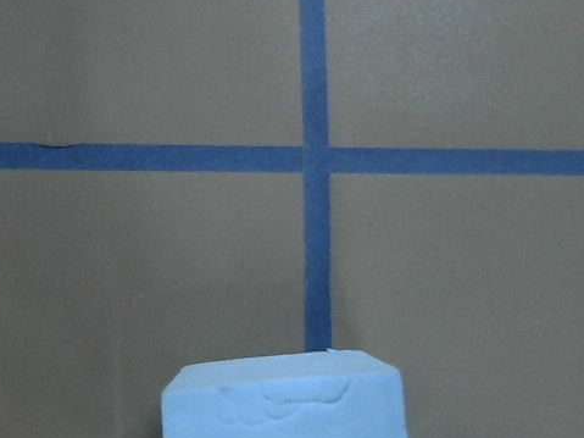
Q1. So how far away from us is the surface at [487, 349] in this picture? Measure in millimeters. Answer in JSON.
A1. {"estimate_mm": 221}

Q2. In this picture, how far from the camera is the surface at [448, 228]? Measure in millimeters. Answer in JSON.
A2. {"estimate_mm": 224}

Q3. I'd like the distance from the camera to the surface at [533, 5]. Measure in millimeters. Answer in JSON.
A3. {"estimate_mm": 237}

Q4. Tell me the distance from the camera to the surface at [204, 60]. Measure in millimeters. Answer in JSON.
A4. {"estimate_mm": 221}

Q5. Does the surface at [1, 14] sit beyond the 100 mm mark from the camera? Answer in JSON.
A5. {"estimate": true}

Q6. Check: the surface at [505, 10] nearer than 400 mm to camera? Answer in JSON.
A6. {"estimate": true}

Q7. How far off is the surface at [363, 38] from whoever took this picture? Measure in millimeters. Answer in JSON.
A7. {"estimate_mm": 230}

